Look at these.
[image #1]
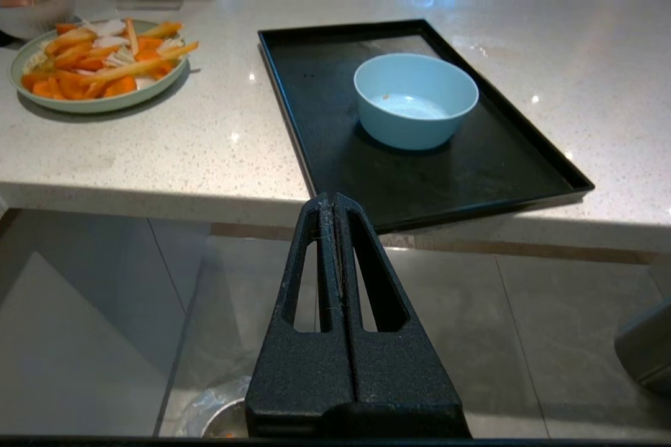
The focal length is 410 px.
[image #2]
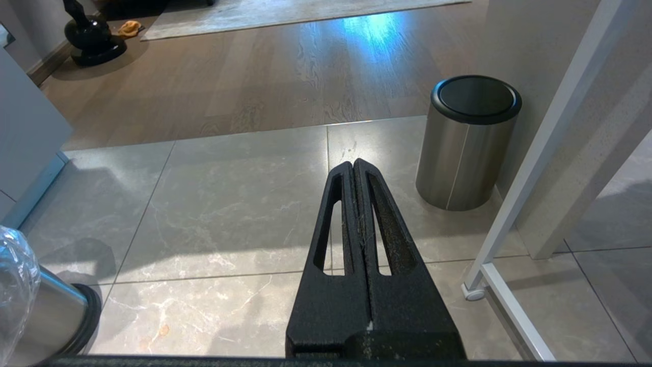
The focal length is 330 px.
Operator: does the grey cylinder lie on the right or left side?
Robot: left
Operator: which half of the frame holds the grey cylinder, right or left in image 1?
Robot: right
